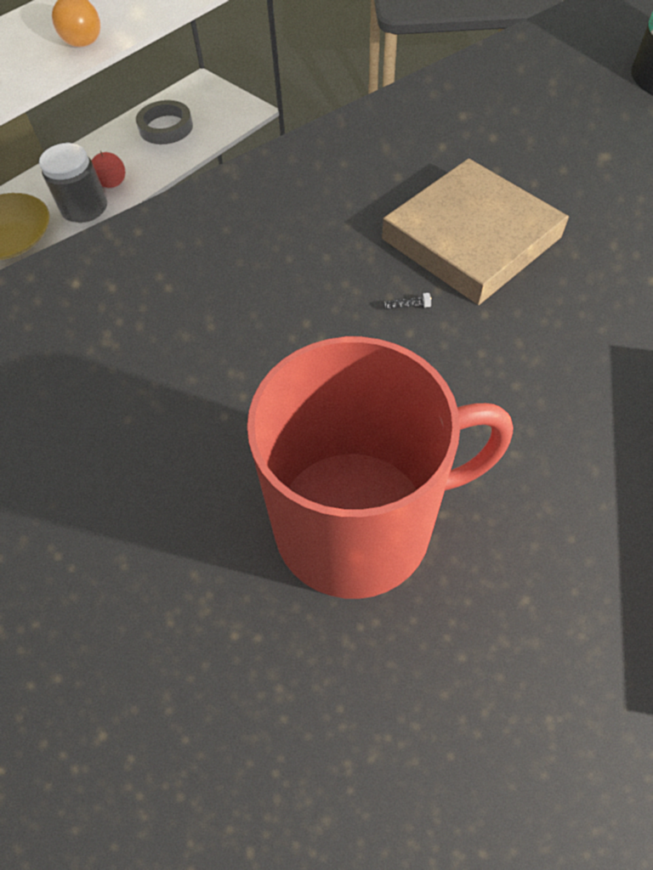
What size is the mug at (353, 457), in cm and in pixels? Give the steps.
True size ≈ 10.1 cm
Edges: (259, 386), (435, 520)
Apparent size = sqrt((435 - 259)^2 + (520 - 386)^2) = 221 px
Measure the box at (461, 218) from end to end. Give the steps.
True size ≈ 9.6 cm
Edges: (422, 191), (528, 264)
Apparent size = sqrt((528 - 422)^2 + (264 - 191)^2) = 129 px
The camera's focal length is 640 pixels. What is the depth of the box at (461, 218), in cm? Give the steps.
Distance = focal length * true size / apparent size = 640 * 9.6 / 129 = 47.6 cm
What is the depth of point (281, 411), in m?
0.31
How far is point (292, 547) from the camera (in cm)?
30.7
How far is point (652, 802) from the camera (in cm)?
29.1
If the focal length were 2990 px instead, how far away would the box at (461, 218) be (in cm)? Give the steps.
Distance = focal length * true size / apparent size = 2990 * 9.6 / 129 = 222.5 cm
